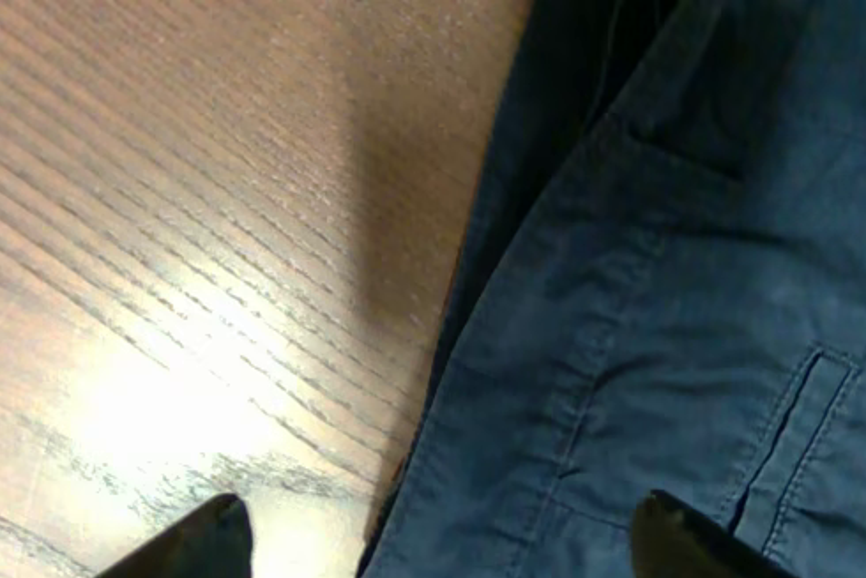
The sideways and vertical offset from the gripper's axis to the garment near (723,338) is 99mm right and 21mm down.
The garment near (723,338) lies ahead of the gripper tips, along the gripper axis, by 105mm.
